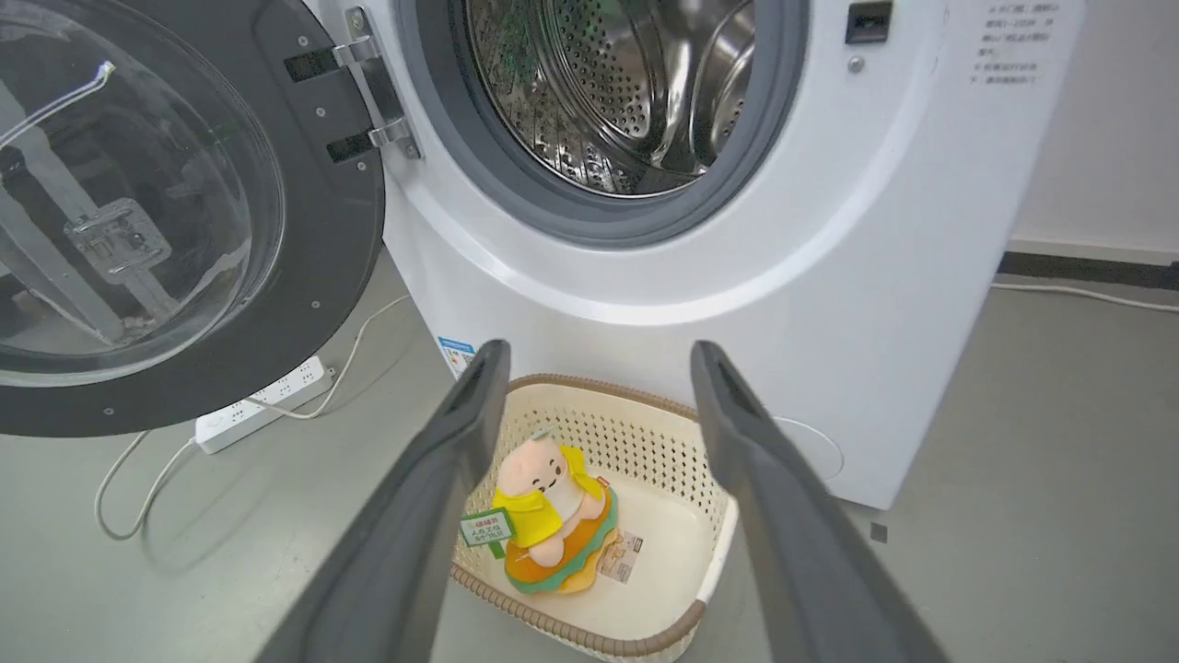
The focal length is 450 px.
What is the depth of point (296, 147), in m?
0.398
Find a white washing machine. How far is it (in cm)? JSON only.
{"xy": [251, 111], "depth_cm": 36.8}
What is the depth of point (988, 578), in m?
0.428
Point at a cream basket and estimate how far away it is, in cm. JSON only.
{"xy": [628, 622], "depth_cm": 45.6}
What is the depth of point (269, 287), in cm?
43.6
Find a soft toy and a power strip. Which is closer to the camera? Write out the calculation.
Soft toy: pixel (558, 503), depth ≈ 45.1 cm
Power strip: pixel (227, 424), depth ≈ 79.5 cm
Depths: 45.1 < 79.5
Closer to the camera: soft toy
